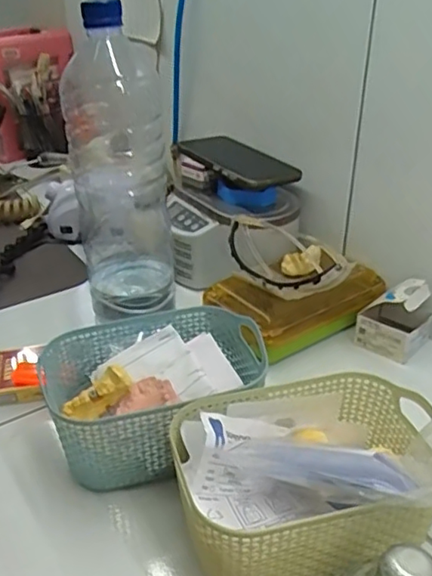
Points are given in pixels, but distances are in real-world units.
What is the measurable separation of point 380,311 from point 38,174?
0.698m

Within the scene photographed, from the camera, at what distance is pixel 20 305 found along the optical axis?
68.5 cm

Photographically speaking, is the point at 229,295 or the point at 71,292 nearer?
the point at 229,295

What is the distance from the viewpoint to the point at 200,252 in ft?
2.235

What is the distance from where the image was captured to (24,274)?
2.400ft

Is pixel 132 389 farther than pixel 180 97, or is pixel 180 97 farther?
pixel 180 97

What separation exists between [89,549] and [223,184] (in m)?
0.434

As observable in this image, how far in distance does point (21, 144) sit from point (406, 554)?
1.040m

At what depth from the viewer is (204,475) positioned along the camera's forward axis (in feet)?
1.232

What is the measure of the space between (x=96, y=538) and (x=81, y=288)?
36.7 centimetres

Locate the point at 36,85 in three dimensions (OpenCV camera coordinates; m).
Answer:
(-0.334, -0.376, 1.086)

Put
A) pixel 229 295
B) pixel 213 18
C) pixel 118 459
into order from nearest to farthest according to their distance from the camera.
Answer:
pixel 118 459, pixel 229 295, pixel 213 18

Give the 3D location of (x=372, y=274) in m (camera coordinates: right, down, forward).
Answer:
(0.163, -0.013, 0.624)

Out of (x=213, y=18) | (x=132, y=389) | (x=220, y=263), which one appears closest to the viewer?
(x=132, y=389)

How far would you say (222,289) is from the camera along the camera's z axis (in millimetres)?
621

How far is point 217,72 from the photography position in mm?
862

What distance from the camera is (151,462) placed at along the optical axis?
427 millimetres

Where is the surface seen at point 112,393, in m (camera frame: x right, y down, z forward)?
(-0.082, 0.084, 0.453)

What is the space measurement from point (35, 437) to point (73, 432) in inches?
4.79

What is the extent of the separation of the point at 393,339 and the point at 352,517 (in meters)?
0.271

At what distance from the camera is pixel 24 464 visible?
0.466 metres

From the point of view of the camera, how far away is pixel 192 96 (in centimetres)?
88.1

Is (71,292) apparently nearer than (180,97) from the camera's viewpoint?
Yes
